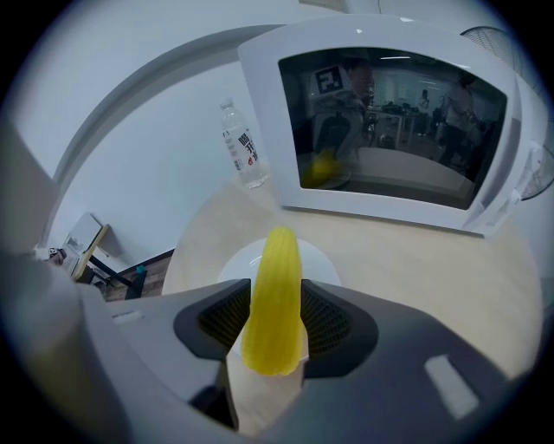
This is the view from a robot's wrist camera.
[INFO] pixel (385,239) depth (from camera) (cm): 16.2
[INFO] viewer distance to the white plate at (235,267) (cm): 17.6
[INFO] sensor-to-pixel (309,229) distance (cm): 21.1
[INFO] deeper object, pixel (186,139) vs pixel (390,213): pixel (186,139)
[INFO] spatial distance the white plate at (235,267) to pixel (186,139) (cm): 99.6
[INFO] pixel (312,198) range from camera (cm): 20.6
